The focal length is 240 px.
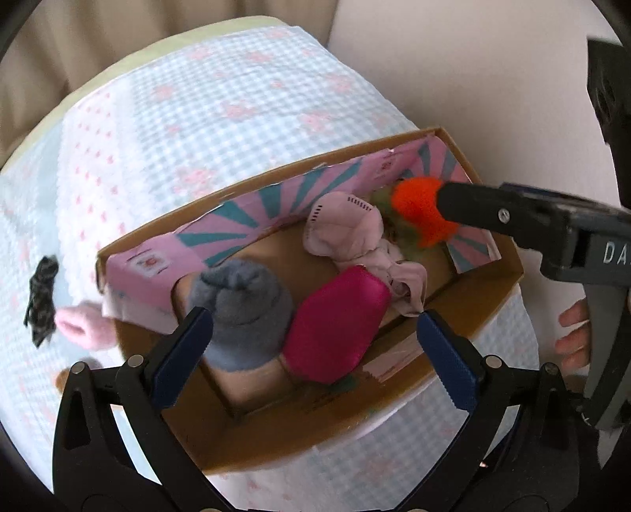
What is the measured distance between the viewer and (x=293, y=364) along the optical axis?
0.148 metres

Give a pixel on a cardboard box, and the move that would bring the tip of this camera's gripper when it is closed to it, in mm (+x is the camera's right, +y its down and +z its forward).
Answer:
[481, 299], offset (142, 13, 40)

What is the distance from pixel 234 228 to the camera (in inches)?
6.88

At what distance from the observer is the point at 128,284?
0.130 m

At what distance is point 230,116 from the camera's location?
0.858 feet

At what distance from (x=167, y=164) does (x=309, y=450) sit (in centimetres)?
29.7

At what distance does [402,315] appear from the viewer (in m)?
0.220

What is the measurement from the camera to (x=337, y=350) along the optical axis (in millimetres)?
156

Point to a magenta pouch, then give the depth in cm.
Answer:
(335, 323), 15.9 cm

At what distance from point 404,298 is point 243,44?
476 mm

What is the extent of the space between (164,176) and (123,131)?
0.428 feet

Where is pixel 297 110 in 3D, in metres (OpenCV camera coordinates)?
(-0.025, -0.172, 0.278)

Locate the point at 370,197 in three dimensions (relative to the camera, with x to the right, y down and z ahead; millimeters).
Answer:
(52, -46, 230)

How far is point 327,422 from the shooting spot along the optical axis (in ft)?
0.398

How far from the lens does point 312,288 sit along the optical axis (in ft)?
0.707

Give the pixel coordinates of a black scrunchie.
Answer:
(42, 299)

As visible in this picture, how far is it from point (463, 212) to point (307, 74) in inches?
13.24

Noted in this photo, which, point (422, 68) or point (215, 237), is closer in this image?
point (215, 237)

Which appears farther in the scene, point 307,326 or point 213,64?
point 213,64

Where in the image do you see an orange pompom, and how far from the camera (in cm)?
[418, 213], 19.1 cm
